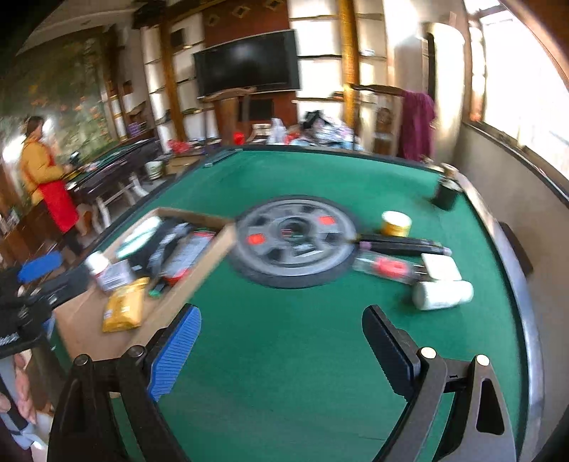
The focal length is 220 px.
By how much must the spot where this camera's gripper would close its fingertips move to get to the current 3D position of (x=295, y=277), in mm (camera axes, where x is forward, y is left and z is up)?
(150, -17, -5)

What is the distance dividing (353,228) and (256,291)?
18.7 centimetres

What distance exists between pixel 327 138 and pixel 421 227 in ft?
5.256

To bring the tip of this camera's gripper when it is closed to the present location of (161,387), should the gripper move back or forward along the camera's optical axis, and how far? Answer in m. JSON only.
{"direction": "back", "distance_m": 0.069}

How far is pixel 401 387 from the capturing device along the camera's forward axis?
6.1 cm

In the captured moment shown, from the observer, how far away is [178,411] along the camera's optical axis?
15.5 centimetres

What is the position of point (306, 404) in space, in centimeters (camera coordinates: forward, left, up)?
(16.2, -2.4, -14.6)

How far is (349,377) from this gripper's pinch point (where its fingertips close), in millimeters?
122

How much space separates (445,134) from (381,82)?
766 millimetres

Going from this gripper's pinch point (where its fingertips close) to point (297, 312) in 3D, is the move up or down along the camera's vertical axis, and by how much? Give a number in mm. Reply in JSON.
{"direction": "down", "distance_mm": 39}

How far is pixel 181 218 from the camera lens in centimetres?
35.7

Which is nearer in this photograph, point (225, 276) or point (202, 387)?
point (202, 387)

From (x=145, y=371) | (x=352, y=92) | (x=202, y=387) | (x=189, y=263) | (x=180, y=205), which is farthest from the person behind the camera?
(x=352, y=92)

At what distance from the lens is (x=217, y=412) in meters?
0.158

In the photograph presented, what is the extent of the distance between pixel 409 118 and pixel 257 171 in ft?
3.104

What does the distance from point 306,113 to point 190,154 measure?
1382 mm

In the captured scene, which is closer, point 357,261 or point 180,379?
point 180,379

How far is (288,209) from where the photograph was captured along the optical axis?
15.55 inches

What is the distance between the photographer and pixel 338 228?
0.344m

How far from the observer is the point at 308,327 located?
22.5 centimetres

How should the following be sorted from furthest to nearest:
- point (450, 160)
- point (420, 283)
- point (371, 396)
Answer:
point (450, 160)
point (420, 283)
point (371, 396)

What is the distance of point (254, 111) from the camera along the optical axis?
2083 mm

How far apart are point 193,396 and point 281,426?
9.3 centimetres

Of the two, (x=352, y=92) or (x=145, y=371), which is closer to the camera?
(x=145, y=371)

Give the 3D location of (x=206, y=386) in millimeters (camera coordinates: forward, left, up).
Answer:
(179, 75, -142)

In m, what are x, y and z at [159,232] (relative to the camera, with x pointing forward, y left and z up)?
(0.304, 0.189, 0.020)

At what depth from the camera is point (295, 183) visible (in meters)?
0.477
